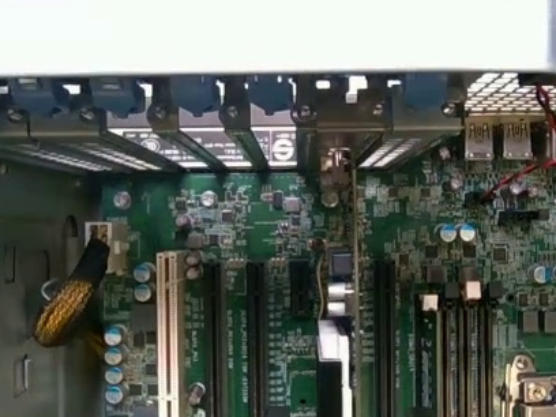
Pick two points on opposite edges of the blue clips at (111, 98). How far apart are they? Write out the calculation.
True span ≈ 1.3 cm
Opposite edges: (93, 98), (145, 98)
Span in pixels = 145 − 93 = 52 px
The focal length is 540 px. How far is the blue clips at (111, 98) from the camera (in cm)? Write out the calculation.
Distance = focal length × true span / span in pixels = 540 × 1.3 / 52 = 13.5 cm
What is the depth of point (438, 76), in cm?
13.7
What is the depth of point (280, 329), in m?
0.262
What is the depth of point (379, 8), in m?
0.111
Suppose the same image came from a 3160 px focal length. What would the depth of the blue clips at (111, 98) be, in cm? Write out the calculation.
Distance = focal length × true span / span in pixels = 3160 × 1.3 / 52 = 79.0 cm
